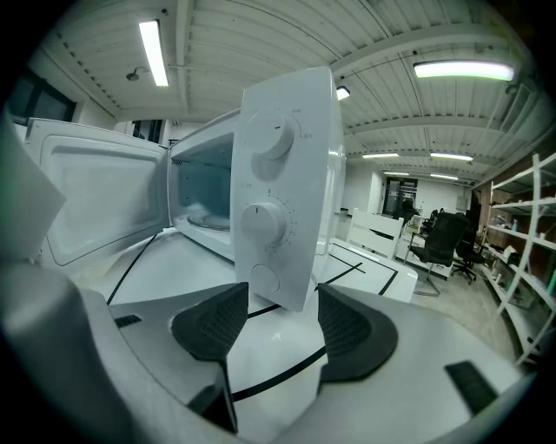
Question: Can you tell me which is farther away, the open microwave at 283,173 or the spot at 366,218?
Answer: the spot at 366,218

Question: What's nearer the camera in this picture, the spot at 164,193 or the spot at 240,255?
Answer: the spot at 240,255

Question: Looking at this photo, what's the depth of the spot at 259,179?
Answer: 11.2 cm

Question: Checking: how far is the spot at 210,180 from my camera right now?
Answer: 44.5 cm

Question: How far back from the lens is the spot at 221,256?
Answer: 24.4 cm

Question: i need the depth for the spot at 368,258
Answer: 28.7 cm

